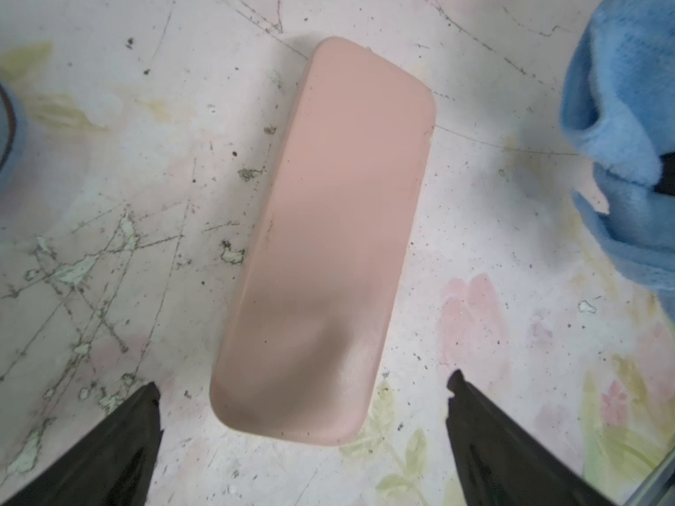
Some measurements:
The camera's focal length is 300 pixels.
* **the case at column 323, row 250 lateral position vs fingertips:** right 0.7cm
* **remaining stroke from fingertips to the case at column 323, row 250:** 4.8cm
* **gripper line to the case at column 323, row 250, vertical (wrist cam):** up 2.5cm
